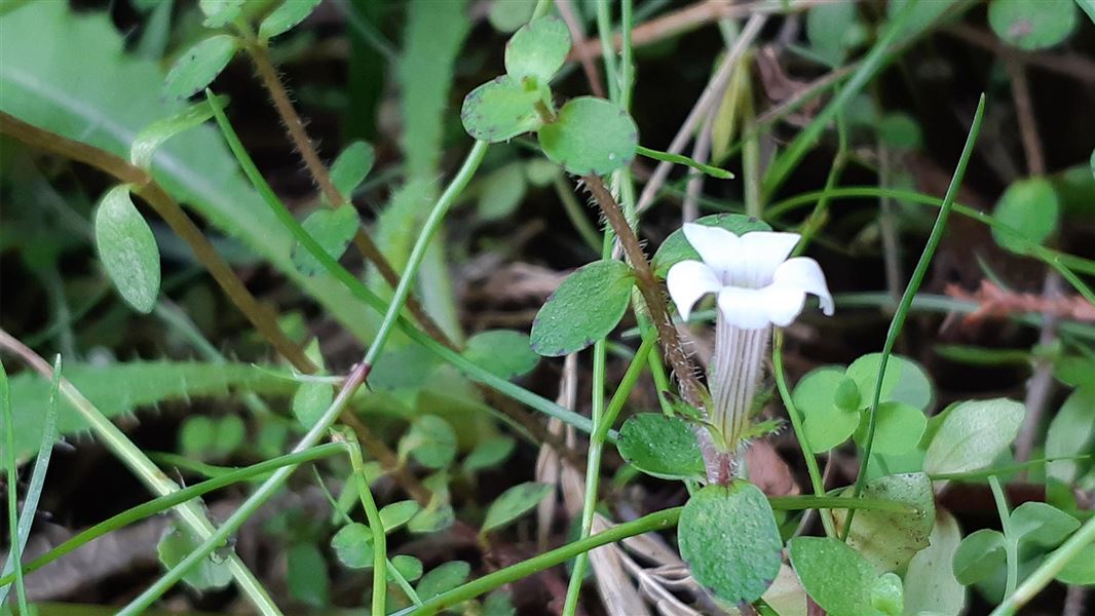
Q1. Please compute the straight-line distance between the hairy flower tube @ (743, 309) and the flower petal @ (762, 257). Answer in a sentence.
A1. The estimated distance from the flower petal @ (762, 257) to the hairy flower tube @ (743, 309) is 0.6 cm.

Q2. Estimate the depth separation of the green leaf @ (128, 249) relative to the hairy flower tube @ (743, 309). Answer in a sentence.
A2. Along the viewing axis, the green leaf @ (128, 249) lies beyond the hairy flower tube @ (743, 309) by 2.5 cm.

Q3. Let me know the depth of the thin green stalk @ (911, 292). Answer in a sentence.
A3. Relative to the camera, the thin green stalk @ (911, 292) sits at a depth of 10.0 cm.

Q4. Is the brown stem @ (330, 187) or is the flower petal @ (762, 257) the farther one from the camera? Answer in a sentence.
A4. Looking at the brown stem @ (330, 187) and the flower petal @ (762, 257), the one further back is the brown stem.

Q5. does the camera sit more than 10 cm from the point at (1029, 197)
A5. Yes

